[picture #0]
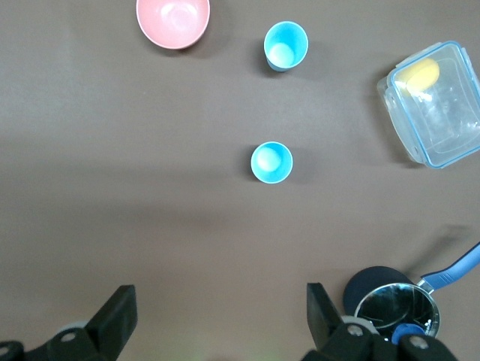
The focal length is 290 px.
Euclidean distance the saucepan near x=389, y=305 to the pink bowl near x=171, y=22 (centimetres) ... 71
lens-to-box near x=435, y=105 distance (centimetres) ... 53
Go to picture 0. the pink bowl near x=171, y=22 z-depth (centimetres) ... 57
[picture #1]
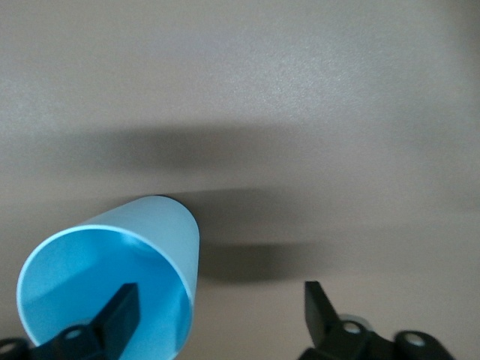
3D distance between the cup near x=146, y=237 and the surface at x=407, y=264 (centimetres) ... 18
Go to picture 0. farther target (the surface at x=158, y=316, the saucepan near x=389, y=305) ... surface at x=158, y=316
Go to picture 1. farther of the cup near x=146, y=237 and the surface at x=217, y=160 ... surface at x=217, y=160
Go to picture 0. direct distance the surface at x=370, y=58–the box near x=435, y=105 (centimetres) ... 15
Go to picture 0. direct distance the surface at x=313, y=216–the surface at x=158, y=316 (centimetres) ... 43
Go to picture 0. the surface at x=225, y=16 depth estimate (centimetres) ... 57
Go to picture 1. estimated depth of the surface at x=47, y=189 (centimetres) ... 20
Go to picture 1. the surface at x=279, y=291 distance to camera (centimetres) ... 21
